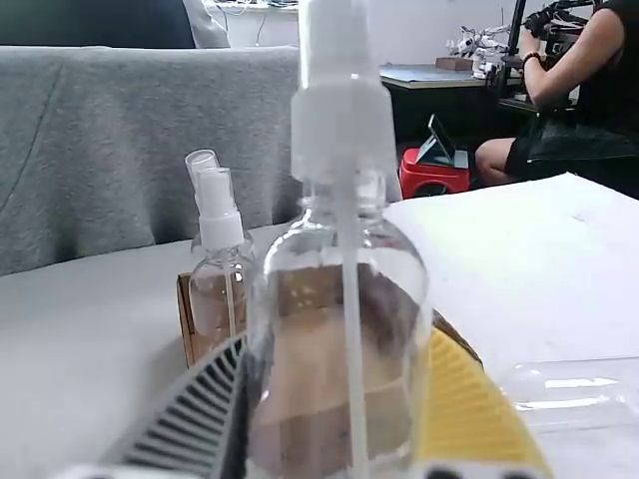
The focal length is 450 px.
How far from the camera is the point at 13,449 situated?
0.874ft

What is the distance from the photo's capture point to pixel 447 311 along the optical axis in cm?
40.6

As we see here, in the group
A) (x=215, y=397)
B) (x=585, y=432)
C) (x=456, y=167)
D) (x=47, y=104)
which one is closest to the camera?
(x=215, y=397)

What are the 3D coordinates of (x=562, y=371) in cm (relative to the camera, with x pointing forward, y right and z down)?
(33.1, 17.7, 9.4)

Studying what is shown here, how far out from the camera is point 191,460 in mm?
78

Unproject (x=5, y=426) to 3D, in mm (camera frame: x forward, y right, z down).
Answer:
(281, -197, 115)

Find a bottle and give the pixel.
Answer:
(339, 330)

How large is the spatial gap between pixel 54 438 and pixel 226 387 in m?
0.24

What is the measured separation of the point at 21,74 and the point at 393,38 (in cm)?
288.4

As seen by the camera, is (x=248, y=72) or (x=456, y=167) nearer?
(x=248, y=72)

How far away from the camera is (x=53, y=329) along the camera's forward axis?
0.37 metres

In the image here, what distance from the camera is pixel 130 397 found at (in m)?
0.30

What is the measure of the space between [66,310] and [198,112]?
8.55 inches

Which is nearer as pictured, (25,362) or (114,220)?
(25,362)

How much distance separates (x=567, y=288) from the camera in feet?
1.41

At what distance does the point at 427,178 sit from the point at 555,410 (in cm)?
150.6

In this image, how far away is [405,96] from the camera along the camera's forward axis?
2.22 meters

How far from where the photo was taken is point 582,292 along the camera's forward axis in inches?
16.66
